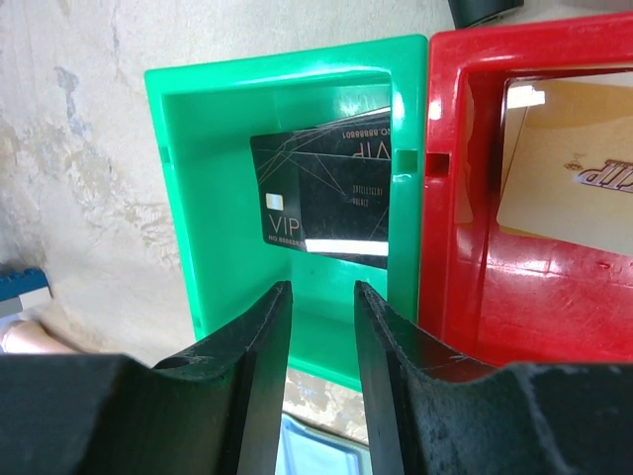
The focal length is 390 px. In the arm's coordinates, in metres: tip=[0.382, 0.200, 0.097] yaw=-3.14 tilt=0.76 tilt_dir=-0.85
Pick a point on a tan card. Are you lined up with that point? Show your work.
Tan card: pixel (568, 192)
Going straight down, the gripper lands at: (375, 252)
Offset right in the picture ~ 0.075 m
Offset up in the picture ~ 0.038 m
Picture right, in the arm's axes = (cos(yaw), sin(yaw)) = (cos(-3.14), sin(-3.14)) = (-1.000, -0.002)
Picture up, in the arm's axes = (-sin(yaw), cos(yaw)) = (0.002, -1.000)
Move = offset right * picture right + offset up * picture up = 0.075 * (-1.000, -0.002) + 0.038 * (0.002, -1.000) = (-0.075, -0.038) m
New position = tip + move = (0.382, 0.200) + (-0.075, -0.038) = (0.307, 0.162) m
Length of the move = sqrt((-0.075)**2 + (-0.038)**2) = 0.084 m
Lined up (within 0.02 m)? 0.084 >= 0.02, so no
